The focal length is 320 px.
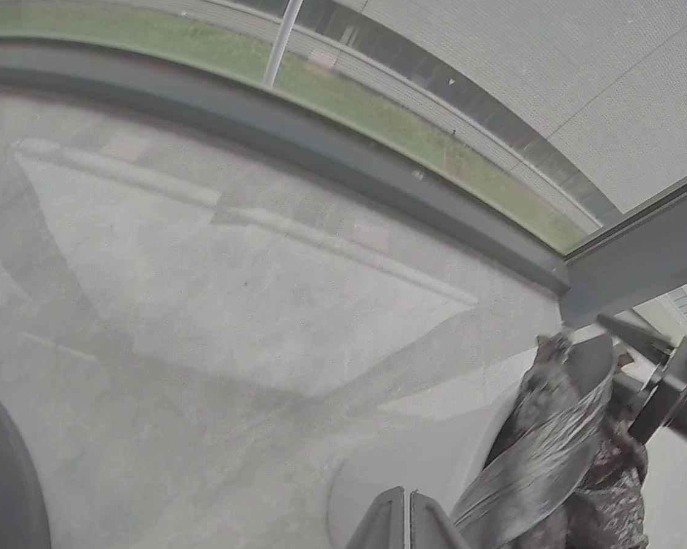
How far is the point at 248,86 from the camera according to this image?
1.539ft

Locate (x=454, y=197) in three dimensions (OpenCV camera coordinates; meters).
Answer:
(0.196, -0.145, 0.551)

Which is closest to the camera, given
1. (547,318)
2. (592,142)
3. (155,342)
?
(155,342)

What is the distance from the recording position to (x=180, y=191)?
406mm

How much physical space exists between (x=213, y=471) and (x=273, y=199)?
348 millimetres

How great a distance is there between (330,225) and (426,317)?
19.5 centimetres

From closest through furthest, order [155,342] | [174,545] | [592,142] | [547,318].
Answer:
1. [174,545]
2. [155,342]
3. [592,142]
4. [547,318]

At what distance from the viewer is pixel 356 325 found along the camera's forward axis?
0.406m

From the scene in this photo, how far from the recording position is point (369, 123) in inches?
19.98

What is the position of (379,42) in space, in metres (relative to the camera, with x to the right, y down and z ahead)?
(0.037, -0.331, 0.406)

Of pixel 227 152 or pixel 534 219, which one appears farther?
pixel 534 219

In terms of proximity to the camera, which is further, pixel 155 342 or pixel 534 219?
pixel 534 219

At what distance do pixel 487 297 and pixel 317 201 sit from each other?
33.3cm

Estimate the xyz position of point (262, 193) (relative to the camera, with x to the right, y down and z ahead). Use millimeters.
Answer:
(-115, -115, 451)

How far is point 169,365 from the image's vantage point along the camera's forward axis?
30.3cm

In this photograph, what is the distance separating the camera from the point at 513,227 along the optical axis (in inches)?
23.29

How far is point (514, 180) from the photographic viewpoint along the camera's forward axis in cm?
52.9

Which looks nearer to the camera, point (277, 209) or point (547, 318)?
point (277, 209)

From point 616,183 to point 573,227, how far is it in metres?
0.135

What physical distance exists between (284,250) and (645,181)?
667 millimetres

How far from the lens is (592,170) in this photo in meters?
0.467

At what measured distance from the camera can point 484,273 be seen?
557 millimetres

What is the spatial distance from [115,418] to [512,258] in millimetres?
660
